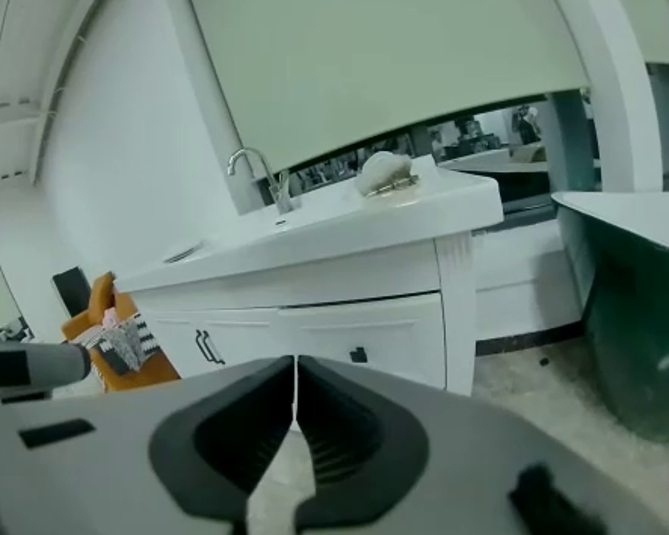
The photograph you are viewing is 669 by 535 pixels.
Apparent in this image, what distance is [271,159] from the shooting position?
0.99 metres

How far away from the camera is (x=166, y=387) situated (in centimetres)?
6.2

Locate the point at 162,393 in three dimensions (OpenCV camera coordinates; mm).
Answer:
(-53, 43, 57)

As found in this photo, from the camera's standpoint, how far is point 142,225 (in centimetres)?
116.9

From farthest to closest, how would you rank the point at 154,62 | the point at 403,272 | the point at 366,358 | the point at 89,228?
the point at 89,228 → the point at 154,62 → the point at 366,358 → the point at 403,272

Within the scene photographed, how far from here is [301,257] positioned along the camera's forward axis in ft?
1.12

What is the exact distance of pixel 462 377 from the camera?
397 mm

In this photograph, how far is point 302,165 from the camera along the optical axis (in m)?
0.99

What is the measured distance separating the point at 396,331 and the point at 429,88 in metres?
0.90

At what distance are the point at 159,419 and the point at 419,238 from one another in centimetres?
29.6

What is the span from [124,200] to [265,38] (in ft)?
4.52

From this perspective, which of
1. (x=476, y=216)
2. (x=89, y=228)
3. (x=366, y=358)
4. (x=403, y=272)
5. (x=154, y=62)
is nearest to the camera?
(x=476, y=216)

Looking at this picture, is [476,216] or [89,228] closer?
[476,216]

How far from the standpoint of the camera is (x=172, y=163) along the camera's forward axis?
2.968 ft

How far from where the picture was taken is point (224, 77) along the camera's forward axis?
33.00 inches

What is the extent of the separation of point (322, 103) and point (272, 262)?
2.734 ft

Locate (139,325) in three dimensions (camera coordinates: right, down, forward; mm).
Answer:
(-962, 321, 889)

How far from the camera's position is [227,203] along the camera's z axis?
0.92 meters

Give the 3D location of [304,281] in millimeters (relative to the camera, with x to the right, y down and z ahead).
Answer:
(-54, 26, 408)

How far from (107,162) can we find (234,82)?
1170 millimetres

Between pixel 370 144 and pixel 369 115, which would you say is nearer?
pixel 369 115

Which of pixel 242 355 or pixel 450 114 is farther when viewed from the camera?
pixel 450 114

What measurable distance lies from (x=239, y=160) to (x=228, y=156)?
0.235 ft
